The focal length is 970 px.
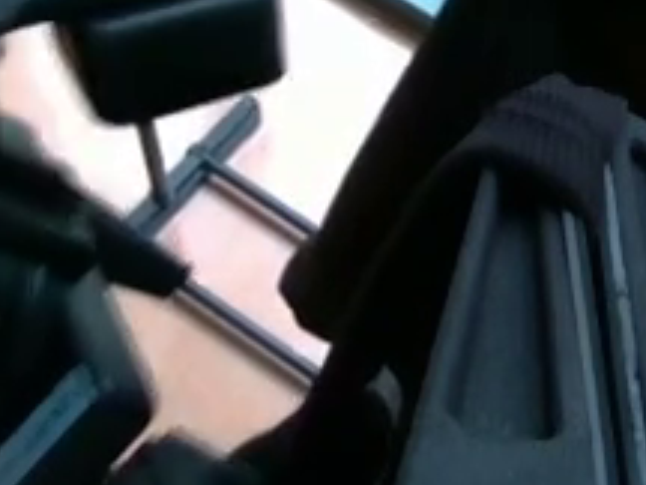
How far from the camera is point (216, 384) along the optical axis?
121.0cm

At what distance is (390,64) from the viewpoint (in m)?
1.39

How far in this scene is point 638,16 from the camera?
413 mm

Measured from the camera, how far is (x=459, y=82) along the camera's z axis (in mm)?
470

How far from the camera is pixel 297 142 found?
1.33m

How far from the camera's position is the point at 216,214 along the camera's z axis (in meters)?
1.29

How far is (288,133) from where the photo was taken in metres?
1.34
